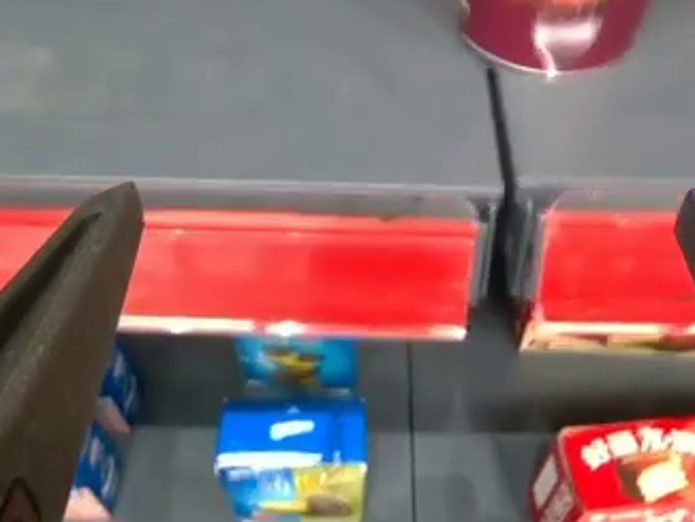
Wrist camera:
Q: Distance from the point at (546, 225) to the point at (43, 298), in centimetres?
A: 14.3 cm
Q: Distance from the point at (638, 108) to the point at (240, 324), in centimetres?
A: 14.4 cm
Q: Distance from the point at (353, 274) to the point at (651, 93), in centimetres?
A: 11.5 cm
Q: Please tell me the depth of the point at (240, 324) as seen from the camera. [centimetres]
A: 22.0 cm
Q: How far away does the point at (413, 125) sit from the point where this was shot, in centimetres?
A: 21.8 cm
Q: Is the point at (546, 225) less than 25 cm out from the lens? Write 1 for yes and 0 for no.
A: 1
